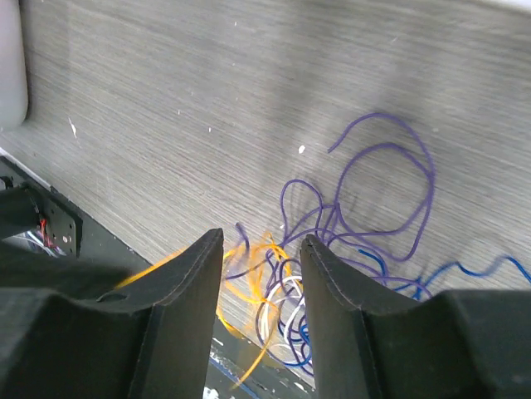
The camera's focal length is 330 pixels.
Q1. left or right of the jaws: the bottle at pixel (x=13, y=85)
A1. Left

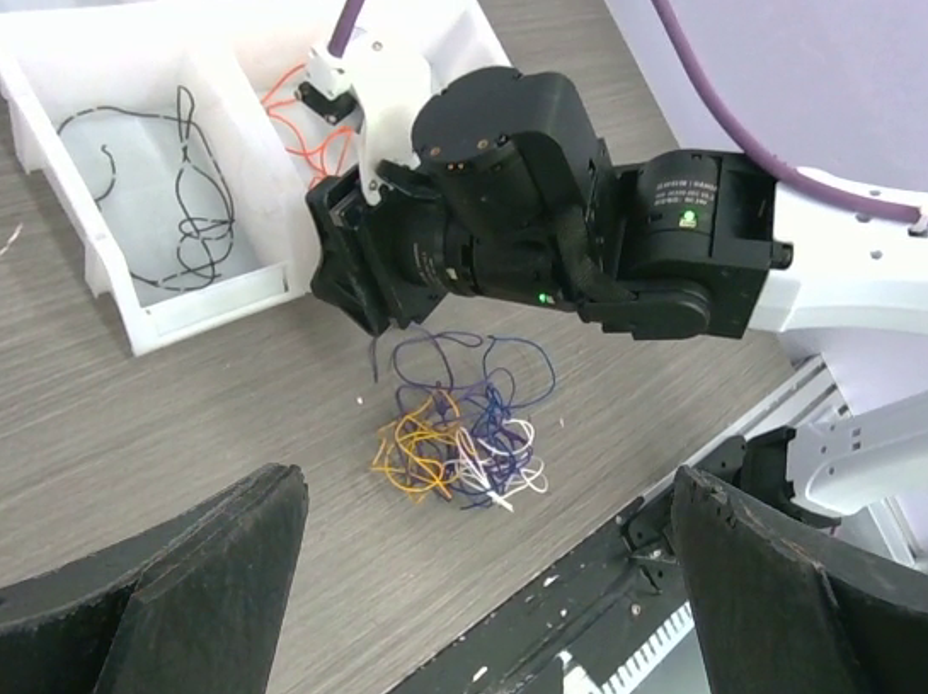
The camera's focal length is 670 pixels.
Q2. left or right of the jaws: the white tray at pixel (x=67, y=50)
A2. Left

